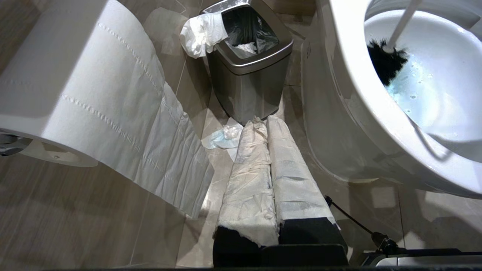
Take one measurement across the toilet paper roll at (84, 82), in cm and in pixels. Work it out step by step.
True size ≈ 18.2 cm
Edges: (14, 56), (190, 122)
Size in the image = √((190 − 14)² + (122 − 56)²) = 188 px
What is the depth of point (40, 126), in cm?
12.8
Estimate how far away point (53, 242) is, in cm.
24.4
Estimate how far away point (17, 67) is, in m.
0.140
